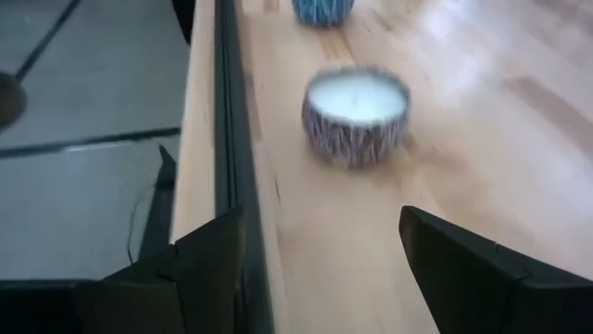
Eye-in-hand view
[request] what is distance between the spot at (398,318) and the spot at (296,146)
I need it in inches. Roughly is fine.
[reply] 4
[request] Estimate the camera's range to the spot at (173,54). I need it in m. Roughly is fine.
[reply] 1.90
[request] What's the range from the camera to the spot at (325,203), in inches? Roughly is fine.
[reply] 6
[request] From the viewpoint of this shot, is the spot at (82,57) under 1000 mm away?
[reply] No
